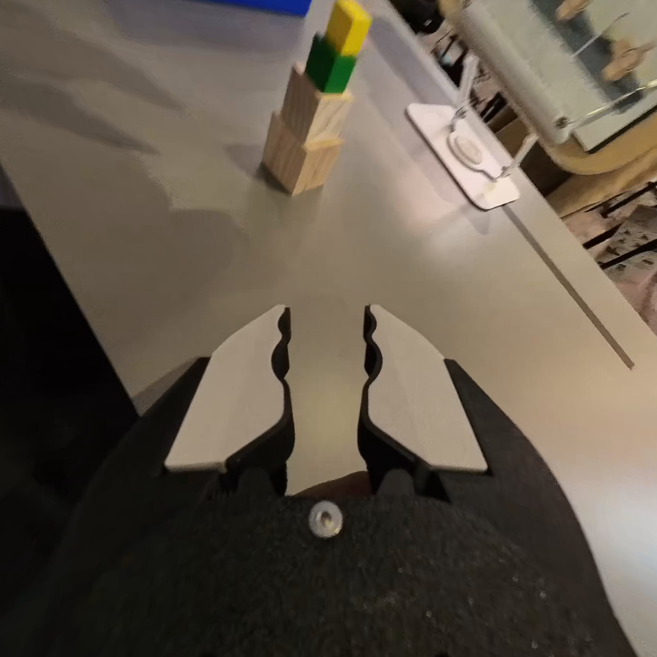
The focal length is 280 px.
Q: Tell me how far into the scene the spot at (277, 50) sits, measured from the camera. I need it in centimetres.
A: ~37.7cm
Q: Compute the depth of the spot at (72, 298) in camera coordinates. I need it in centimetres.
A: ~28.3cm
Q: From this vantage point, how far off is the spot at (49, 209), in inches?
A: ~7.6in
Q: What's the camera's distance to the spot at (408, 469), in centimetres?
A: ~6.5cm
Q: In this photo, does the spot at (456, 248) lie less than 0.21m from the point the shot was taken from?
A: no
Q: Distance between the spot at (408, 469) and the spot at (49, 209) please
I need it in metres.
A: ~0.274m
